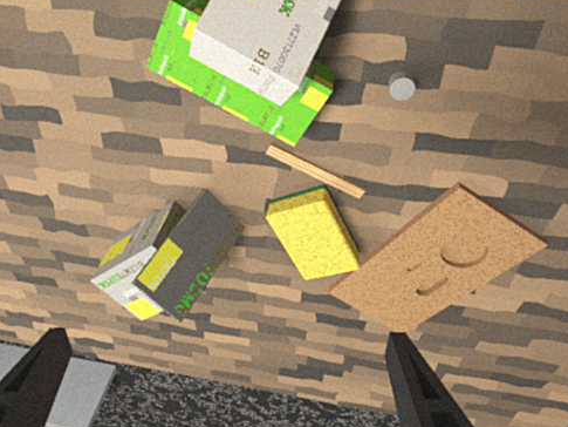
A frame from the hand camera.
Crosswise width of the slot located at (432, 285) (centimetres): 1.6
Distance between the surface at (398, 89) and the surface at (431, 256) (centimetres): 19.2
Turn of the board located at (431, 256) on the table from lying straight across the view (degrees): 57
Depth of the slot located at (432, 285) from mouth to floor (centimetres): 0.8
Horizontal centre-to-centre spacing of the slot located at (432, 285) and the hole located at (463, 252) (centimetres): 5.7
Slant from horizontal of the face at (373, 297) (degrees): 0
